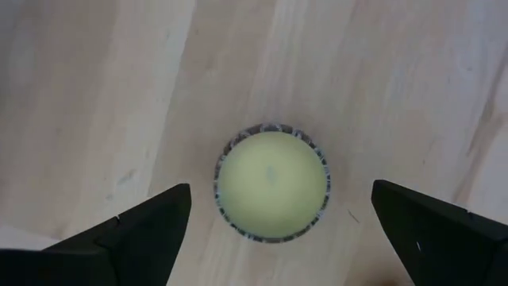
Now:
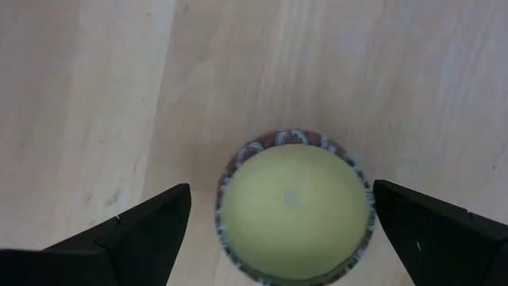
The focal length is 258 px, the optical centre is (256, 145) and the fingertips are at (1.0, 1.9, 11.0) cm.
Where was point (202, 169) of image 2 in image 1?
[200, 155]
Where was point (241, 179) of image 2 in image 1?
[234, 157]
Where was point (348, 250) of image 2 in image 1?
[312, 212]
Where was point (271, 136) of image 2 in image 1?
[256, 127]
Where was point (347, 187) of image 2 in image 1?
[310, 164]
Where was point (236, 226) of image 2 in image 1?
[229, 194]
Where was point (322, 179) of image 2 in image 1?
[290, 157]
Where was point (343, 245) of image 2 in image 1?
[308, 208]
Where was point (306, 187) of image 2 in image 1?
[281, 164]
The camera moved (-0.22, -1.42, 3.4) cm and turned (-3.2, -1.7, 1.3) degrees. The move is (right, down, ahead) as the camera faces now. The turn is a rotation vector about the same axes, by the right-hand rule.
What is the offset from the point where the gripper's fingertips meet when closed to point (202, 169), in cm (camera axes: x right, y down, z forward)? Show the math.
Match in image 1: (200, 155)
Lens distortion: small
Corrected for the turn = (200, 155) rotated by (3.2, 1.7, -1.3) degrees = (208, 142)
Parallax in y = 142 - 169 = -27 px
Pixels from centre = 142 - 145 = -3 px
Depth = (focal length × move down - pixels from centre × move ahead) / parallax = (258 × (-1.42) - (-3) × 3.4) / (-27) = (-366.36 - (-10.2)) / (-27) = -356.16 / (-27) = 13.2 cm
Right of the camera = (x - centre x) × depth / focal length = (202 - 256) × 13.2 / 258 = -2.8 cm
Down from the camera = (y - centre y) × depth / focal length = (169 - 145) × 13.2 / 258 = 1.2 cm
From the fingertips = (right, down, depth) - fingertips = (-2.8, 1.2, 13.2) - (1.0, 1.9, 11.0) = (-3.8, -0.7, 2.2) cm
Would closing now pinch that exact spot? no
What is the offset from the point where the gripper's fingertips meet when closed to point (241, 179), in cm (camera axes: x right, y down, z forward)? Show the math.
Match in image 1: (234, 157)
Lens distortion: small
Corrected for the turn = (234, 157) rotated by (3.2, 1.7, -1.3) degrees = (242, 143)
Parallax in y = 143 - 179 = -36 px
Pixels from centre = 143 - 145 = -2 px
Depth = (focal length × move down - pixels from centre × move ahead) / parallax = (258 × (-1.42) - (-2) × 3.4) / (-36) = (-366.36 - (-6.8)) / (-36) = -359.56 / (-36) = 10.0 cm
Right of the camera = (x - centre x) × depth / focal length = (241 - 256) × 10.0 / 258 = -0.6 cm
Down from the camera = (y - centre y) × depth / focal length = (179 - 145) × 10.0 / 258 = 1.3 cm
From the fingertips = (right, down, depth) - fingertips = (-0.6, 1.3, 10.0) - (1.0, 1.9, 11.0) = (-1.6, -0.6, -1.0) cm
Would closing now pinch that exact spot? yes
